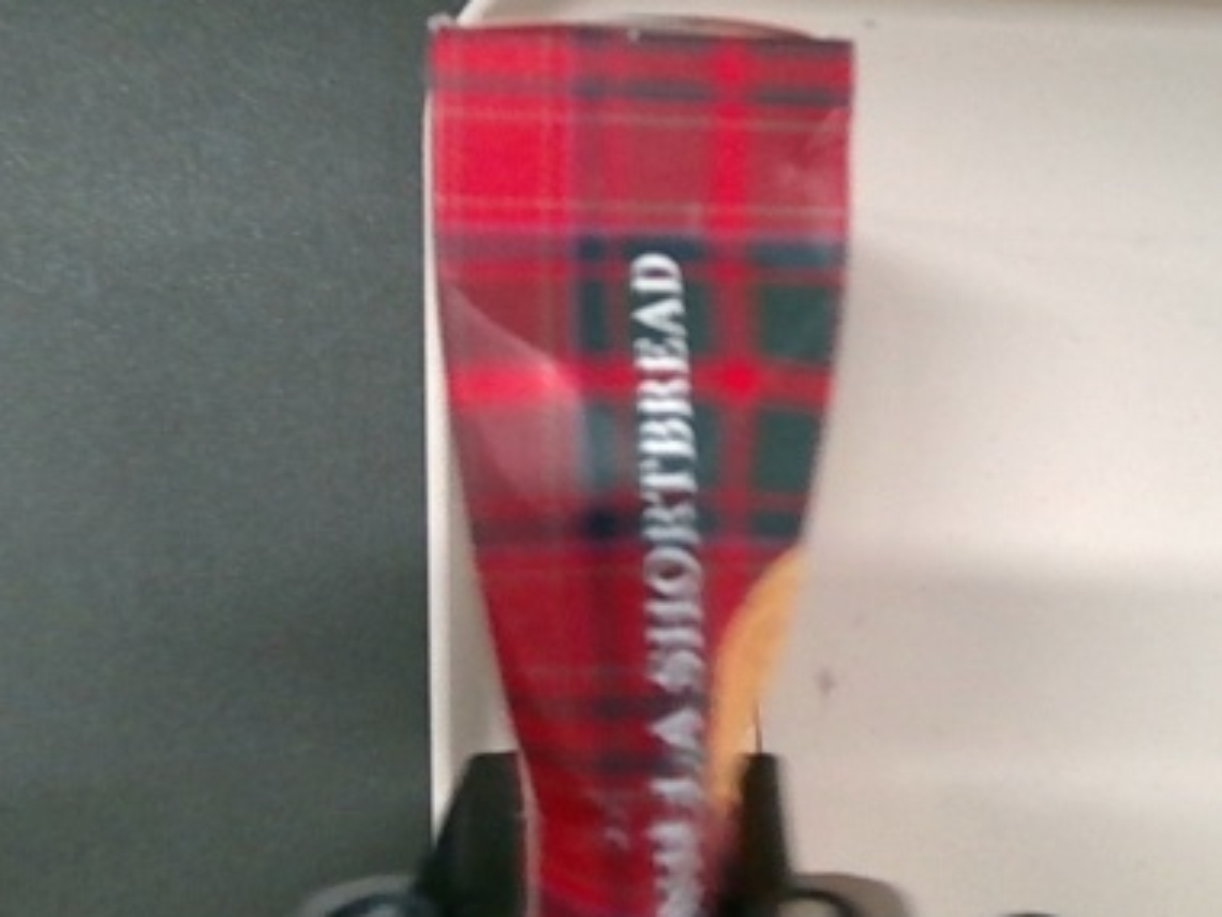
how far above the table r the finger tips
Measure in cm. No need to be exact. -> 5 centimetres
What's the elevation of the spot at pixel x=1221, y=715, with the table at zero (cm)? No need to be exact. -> 0 centimetres
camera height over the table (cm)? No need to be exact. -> 22 centimetres
